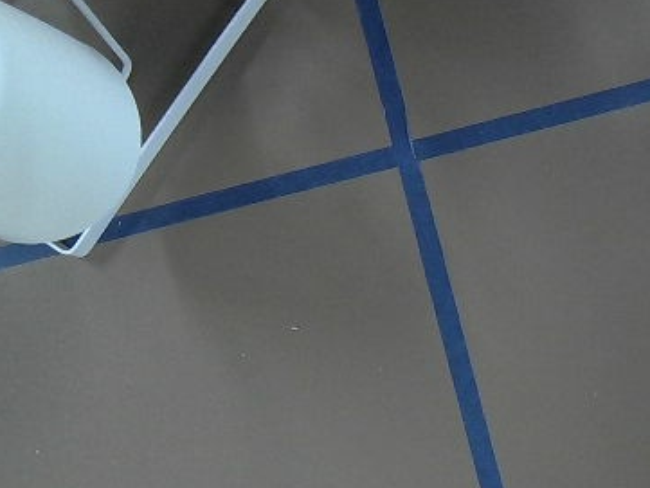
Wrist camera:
Input: Measure the straight-line distance from the spot at pixel (294, 164) to the spot at pixel (380, 74). Give it in cm.
Output: It comes to 5.6 cm.
Input: Pick the nearer of the spot at pixel (119, 80) and the spot at pixel (569, 470).
Output: The spot at pixel (119, 80), I think.
Input: Looking at this photo, what's the depth of the spot at pixel (380, 74) (cm)?
Output: Its depth is about 38.2 cm.
Input: How far away from the viewer does the spot at pixel (162, 15) sit (cm)?
Output: Close to 39.6 cm.
Input: What's the camera depth reading for the spot at pixel (119, 440) (cm)?
Output: It's roughly 38.0 cm from the lens.
